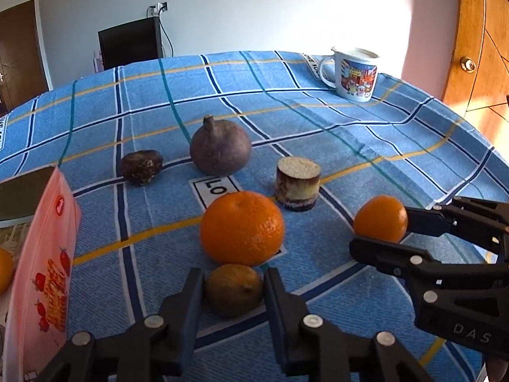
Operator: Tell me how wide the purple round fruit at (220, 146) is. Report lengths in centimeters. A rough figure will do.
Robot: To fit around the purple round fruit at (220, 146), the fingers should spread 5 centimeters.
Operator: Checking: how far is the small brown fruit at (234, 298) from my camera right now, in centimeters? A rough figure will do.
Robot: The camera sees the small brown fruit at (234, 298) at a depth of 11 centimeters.
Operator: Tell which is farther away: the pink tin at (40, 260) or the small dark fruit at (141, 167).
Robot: Ranking the pink tin at (40, 260) and the small dark fruit at (141, 167) by depth, the farther comes out as the small dark fruit.
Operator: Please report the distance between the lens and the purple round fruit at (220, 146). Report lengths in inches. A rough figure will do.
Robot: From the lens, the purple round fruit at (220, 146) is about 7 inches away.
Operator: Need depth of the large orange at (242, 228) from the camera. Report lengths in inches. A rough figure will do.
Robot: The large orange at (242, 228) lies at roughly 5 inches from the camera.
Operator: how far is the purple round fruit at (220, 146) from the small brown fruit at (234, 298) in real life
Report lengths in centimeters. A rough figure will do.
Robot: The distance of the small brown fruit at (234, 298) from the purple round fruit at (220, 146) is about 11 centimeters.
